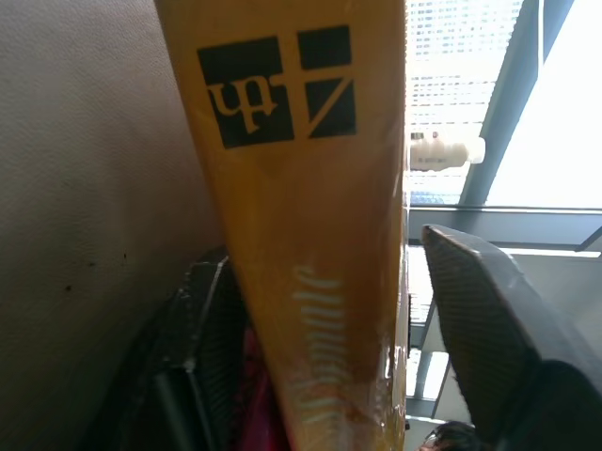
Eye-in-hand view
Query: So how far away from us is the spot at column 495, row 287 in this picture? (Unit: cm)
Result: About 7 centimetres from the camera.
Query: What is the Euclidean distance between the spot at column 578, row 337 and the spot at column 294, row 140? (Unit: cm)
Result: 6 centimetres or so.
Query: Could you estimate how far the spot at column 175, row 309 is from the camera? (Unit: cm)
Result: The spot at column 175, row 309 sits about 7 centimetres away.
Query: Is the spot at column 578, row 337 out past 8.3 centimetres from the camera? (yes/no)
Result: No
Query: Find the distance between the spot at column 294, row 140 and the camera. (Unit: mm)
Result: It's about 60 millimetres away.
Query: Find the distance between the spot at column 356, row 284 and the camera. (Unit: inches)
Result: About 3 inches from the camera.
